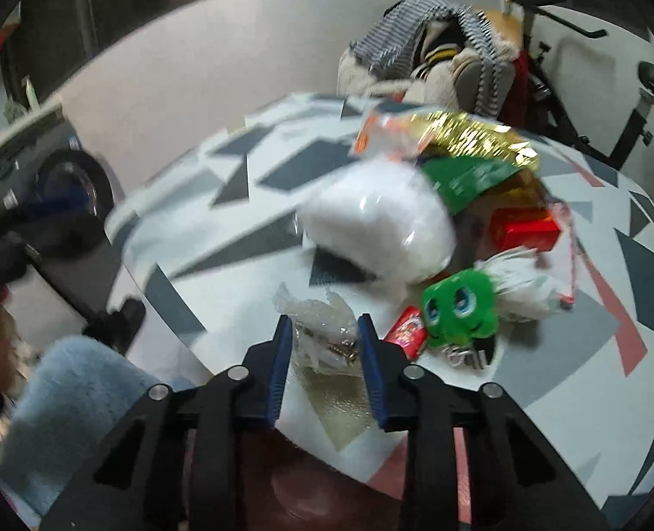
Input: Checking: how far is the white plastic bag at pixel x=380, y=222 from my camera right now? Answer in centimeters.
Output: 14.8 cm.
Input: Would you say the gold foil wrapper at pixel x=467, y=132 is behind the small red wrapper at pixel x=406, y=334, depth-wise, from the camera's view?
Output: Yes.
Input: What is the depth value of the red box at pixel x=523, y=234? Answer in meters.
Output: 0.147 m.
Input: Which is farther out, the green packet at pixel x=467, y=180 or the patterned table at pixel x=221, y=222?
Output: The patterned table.
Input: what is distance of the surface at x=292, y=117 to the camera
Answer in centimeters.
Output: 48.7 cm.
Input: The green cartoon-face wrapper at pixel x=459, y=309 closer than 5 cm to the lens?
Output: No.
